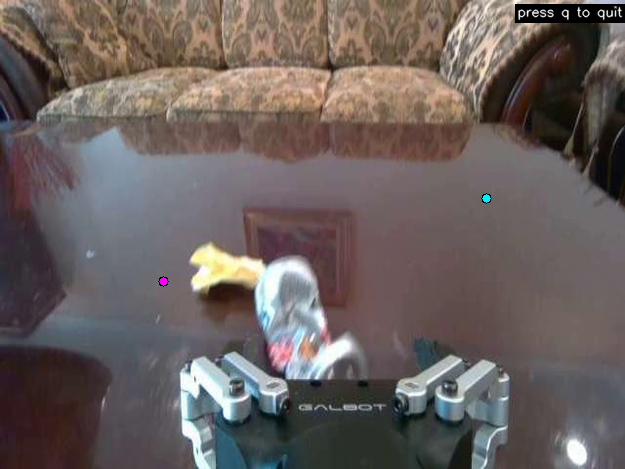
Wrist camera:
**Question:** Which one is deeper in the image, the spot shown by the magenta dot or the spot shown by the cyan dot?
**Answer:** spot shown by the cyan dot

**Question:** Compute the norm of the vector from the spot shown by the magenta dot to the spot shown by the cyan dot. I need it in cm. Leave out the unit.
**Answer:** 47.1

